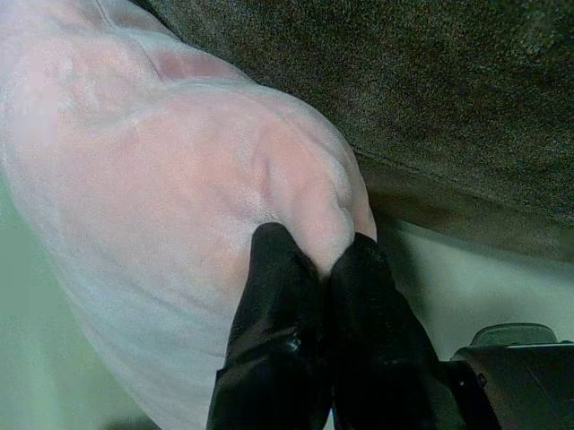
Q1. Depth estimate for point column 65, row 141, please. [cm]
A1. ~12.5 centimetres

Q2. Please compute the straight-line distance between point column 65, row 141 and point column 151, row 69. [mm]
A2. ~40 millimetres

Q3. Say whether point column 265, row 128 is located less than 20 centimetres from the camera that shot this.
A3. yes

